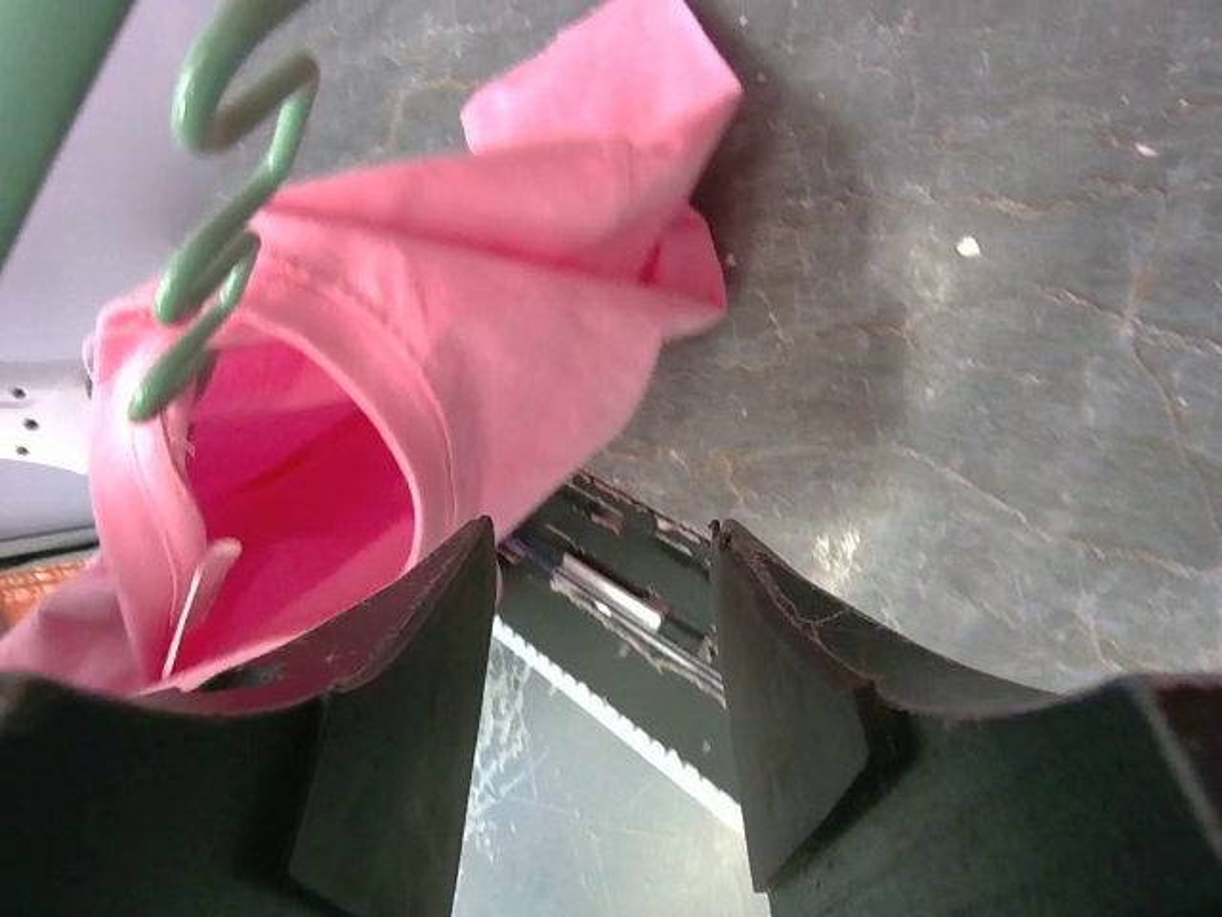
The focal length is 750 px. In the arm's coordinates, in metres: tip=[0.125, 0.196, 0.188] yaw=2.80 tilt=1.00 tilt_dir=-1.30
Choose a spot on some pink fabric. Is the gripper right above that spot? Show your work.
Pink fabric: at (451, 323)
Spot straight below the gripper: (918, 460)
Error right in the picture ≈ -0.065 m
Error up in the picture ≈ 0.047 m
Picture right, in the arm's axes = (cos(yaw), sin(yaw)) = (cos(2.80), sin(2.80)) = (-0.942, 0.335)
Picture up, in the arm's axes = (-sin(yaw), cos(yaw)) = (-0.335, -0.942)
Move = error right × picture right + error up × picture up = -0.065 × (-0.942, 0.335) + 0.047 × (-0.335, -0.942) = (0.045, -0.066) m
Goal = tip + move = (0.125, 0.196) + (0.045, -0.066) = (0.170, 0.130) m
Length of the move = √(0.045² + (-0.066)²) = 0.080 m
Lined up (within 0.02 m)? 0.080 ≥ 0.02, so no
